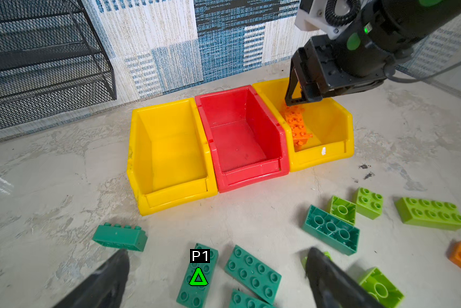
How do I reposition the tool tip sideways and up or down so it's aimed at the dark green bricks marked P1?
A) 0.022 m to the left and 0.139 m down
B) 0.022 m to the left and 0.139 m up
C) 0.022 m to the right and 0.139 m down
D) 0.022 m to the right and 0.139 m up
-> A
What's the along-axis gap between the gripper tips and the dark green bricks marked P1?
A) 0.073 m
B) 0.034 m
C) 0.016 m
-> A
